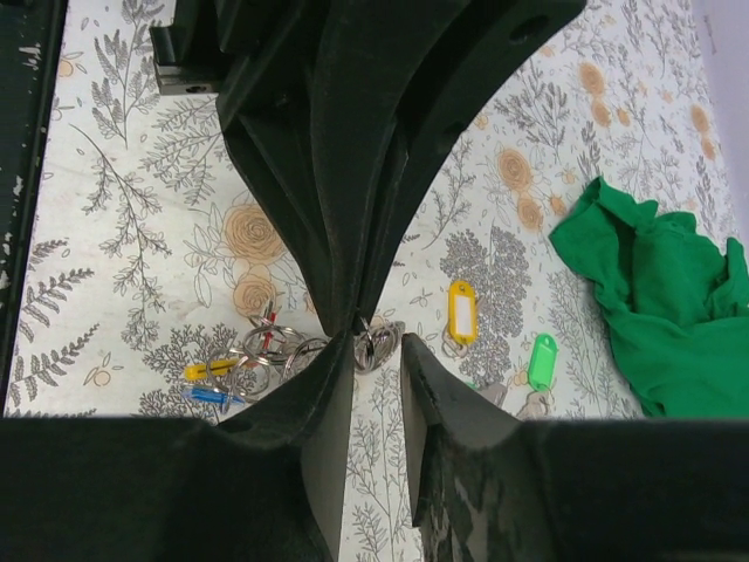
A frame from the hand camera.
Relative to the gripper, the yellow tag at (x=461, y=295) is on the right.
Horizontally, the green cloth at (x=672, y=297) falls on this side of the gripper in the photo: right
